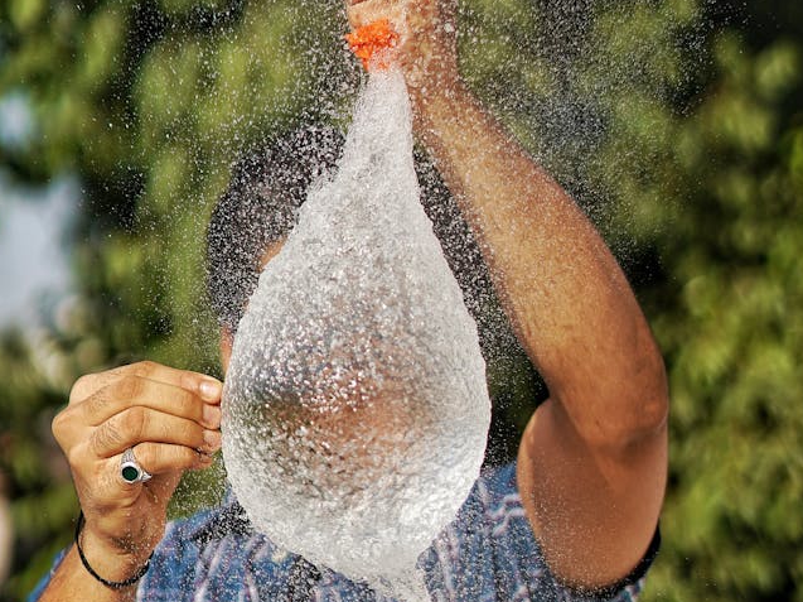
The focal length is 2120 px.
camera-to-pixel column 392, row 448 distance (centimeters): 108.1
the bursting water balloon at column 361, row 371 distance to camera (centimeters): 108.0
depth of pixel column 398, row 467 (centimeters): 108.5
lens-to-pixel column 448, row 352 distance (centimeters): 109.9
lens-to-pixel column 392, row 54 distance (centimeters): 112.9
